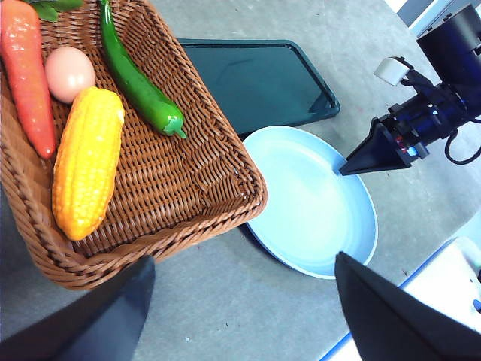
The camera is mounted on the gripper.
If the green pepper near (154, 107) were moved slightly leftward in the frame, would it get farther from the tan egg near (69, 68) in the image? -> no
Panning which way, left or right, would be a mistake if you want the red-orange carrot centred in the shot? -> right
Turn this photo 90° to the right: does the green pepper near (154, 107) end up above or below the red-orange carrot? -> below
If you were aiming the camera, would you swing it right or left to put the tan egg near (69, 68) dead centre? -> left
